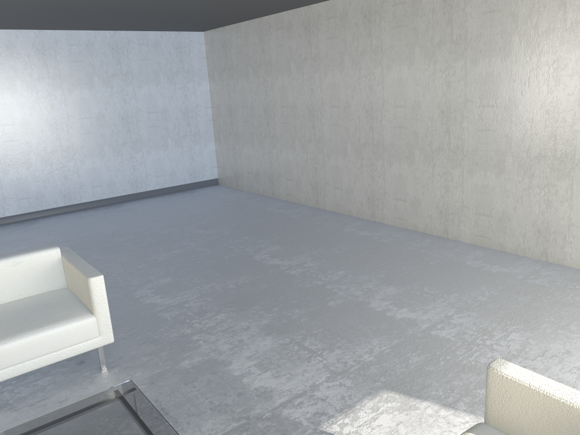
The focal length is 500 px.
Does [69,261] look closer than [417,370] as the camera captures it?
No

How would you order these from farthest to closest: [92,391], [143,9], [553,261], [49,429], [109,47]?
1. [109,47]
2. [143,9]
3. [553,261]
4. [92,391]
5. [49,429]

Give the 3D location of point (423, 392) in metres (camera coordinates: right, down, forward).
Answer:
(0.71, 0.92, 2.64)

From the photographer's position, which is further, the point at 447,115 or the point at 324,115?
the point at 324,115

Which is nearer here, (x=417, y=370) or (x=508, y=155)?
(x=417, y=370)

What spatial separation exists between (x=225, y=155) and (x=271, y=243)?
3.38 meters

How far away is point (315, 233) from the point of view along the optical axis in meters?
5.53

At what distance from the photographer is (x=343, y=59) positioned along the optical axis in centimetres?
574

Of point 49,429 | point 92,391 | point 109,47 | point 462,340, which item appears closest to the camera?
point 49,429

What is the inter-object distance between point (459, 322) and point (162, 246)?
3.28m

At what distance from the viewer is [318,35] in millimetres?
5981

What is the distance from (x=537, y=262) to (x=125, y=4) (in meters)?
4.69

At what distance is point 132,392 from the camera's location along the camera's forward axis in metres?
2.47

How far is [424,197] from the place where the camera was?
523 centimetres

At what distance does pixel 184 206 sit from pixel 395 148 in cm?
327

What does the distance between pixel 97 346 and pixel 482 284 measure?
2.83m

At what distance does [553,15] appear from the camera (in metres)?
3.88

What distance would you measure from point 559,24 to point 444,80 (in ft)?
3.60

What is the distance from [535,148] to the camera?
4.20 m

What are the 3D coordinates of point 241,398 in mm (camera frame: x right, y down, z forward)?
(-259, 968, 2688)

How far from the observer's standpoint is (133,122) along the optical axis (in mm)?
7619

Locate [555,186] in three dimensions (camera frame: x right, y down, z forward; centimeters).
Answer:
(218, -25, 414)

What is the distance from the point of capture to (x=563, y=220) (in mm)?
4142
